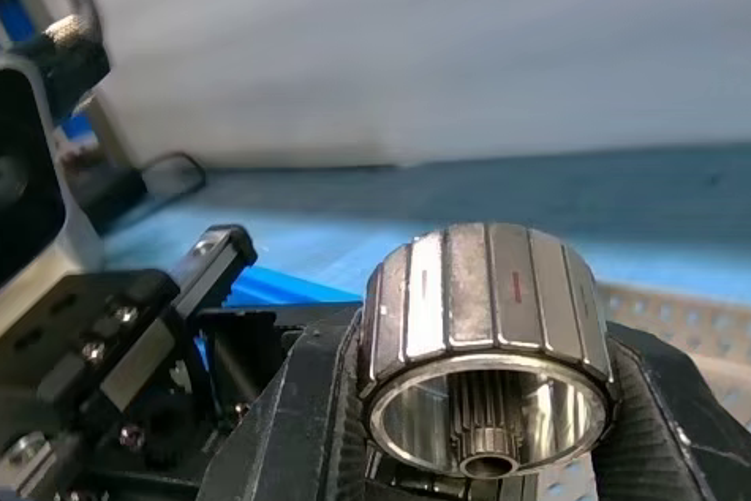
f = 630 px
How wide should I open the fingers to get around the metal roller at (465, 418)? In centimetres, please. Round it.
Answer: 3
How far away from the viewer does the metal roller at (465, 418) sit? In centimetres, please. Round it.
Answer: 9
